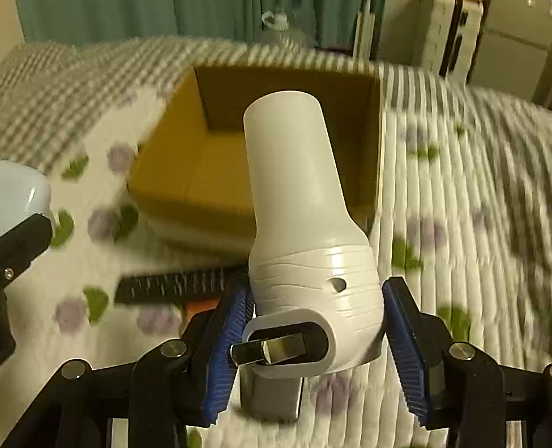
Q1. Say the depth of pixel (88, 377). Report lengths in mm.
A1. About 68 mm

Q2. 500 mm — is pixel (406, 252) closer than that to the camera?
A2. Yes

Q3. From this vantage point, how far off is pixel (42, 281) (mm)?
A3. About 320 mm

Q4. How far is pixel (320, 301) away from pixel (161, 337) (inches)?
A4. About 11.0 in

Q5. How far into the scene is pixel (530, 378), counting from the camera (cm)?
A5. About 6.1 cm

